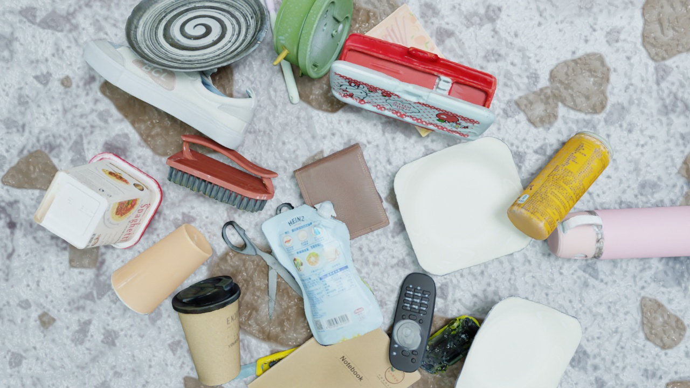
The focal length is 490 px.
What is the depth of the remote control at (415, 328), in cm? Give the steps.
Edges: (422, 273), (403, 371)
Physical size parallel to the image plane ~ 14.0 cm
Size in pixels = sqrt((422 - 403)**2 + (371 - 273)**2) = 100 px
Distance = focal length * physical size / size in pixels = 490 * 14.0 / 100 = 68.6 cm
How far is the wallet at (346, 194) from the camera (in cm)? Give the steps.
Edges: (323, 157), (356, 237)
Physical size parallel to the image plane ~ 12.1 cm
Size in pixels = sqrt((356 - 323)**2 + (237 - 157)**2) = 87 px
Distance = focal length * physical size / size in pixels = 490 * 12.1 / 87 = 68.1 cm
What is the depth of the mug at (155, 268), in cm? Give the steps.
Edges: (120, 300), (207, 240)
Physical size parallel to the image plane ~ 14.8 cm
Size in pixels = sqrt((207 - 120)**2 + (300 - 240)**2) = 106 px
Distance = focal length * physical size / size in pixels = 490 * 14.8 / 106 = 68.4 cm
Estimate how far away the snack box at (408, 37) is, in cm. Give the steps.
Edges: (374, 25), (431, 131)
Physical size parallel to the image plane ~ 16.0 cm
Size in pixels = sqrt((431 - 374)**2 + (131 - 25)**2) = 120 px
Distance = focal length * physical size / size in pixels = 490 * 16.0 / 120 = 65.3 cm
